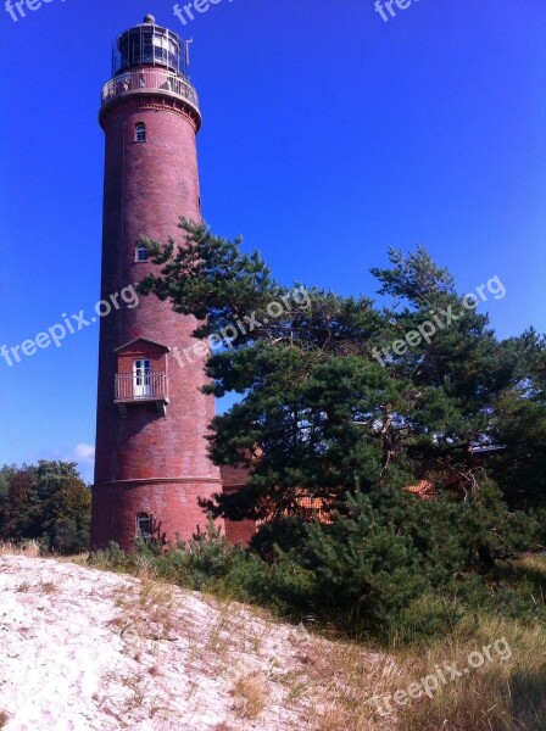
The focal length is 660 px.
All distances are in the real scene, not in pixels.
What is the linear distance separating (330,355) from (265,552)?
415 cm

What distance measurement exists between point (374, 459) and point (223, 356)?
3.87 metres

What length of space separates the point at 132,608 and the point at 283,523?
5813 mm

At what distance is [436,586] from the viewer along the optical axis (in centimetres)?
1036

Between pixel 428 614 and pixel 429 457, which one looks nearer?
pixel 428 614

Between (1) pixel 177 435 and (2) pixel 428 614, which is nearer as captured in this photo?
(2) pixel 428 614

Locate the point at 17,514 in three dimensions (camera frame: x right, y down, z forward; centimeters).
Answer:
(-1862, 1088, 4791)

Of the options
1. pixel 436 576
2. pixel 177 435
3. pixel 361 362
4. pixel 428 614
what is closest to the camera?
pixel 428 614

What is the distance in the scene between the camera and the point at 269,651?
7051 mm

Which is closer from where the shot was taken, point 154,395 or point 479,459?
point 479,459

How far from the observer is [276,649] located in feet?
23.4

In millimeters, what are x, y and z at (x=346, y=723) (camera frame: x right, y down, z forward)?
(630, 3056, 5613)

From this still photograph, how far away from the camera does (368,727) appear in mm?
5508

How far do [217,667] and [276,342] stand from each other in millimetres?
8413

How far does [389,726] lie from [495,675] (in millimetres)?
1402

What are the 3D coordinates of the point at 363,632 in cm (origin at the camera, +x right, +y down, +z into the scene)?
(112, 330, 810)

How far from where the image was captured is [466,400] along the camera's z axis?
14156mm

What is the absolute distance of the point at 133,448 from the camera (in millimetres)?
21797

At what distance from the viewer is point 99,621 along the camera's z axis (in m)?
6.36

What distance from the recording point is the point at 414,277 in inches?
655

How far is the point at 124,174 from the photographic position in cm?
2392

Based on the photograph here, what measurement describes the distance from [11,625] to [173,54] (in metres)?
25.3

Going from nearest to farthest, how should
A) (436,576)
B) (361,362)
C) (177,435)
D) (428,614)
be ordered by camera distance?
1. (428,614)
2. (436,576)
3. (361,362)
4. (177,435)
